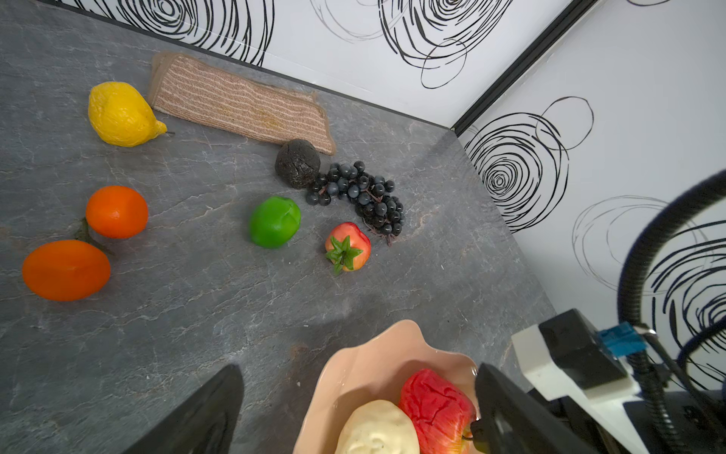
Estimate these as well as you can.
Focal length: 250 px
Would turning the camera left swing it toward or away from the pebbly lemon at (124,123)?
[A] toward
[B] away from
A
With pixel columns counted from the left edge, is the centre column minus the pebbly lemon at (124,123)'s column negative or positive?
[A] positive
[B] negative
A
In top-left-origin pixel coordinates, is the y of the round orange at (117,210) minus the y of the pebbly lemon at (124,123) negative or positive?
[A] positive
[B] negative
A
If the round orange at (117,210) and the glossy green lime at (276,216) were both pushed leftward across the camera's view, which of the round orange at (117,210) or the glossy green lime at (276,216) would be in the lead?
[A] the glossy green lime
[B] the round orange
B
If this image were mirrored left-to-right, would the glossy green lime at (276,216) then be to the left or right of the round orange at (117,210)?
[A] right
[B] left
B
